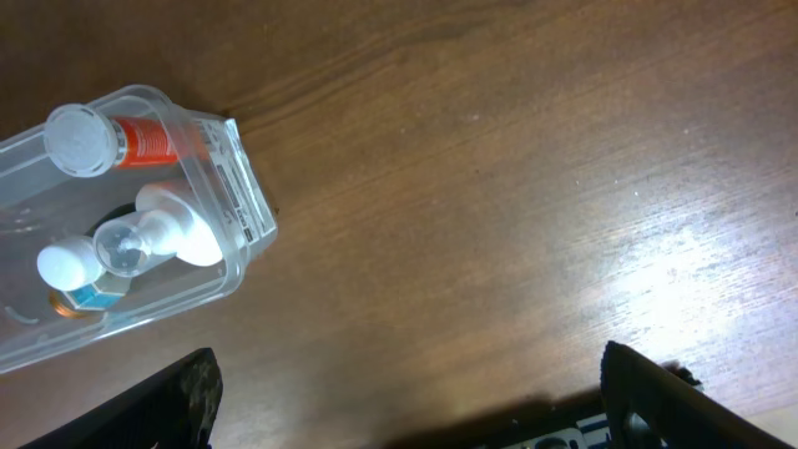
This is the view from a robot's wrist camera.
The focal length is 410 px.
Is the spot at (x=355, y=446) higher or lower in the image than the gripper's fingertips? Lower.
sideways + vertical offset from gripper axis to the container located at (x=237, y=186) Left by 4.5 in, down by 1.0 in.
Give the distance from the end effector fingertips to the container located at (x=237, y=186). 9.2 in.
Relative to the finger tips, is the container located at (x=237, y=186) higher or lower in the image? Higher.
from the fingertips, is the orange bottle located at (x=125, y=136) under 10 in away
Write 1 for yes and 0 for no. 1
